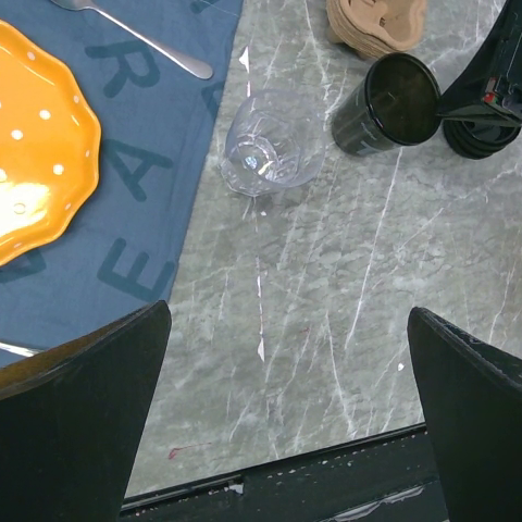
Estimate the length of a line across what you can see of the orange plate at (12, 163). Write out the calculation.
Actual size ≈ 16.7 cm
Opposite edges: (29, 40), (29, 249)
Size in the image = 249 - 40 = 209 px
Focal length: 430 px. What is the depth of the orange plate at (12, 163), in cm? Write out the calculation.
Distance from the camera = focal length * actual size / size in the image = 430 * 16.7 / 209 = 34.4 cm
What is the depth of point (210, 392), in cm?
41.2
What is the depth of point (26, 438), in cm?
7.4
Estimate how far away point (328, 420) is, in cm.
46.6
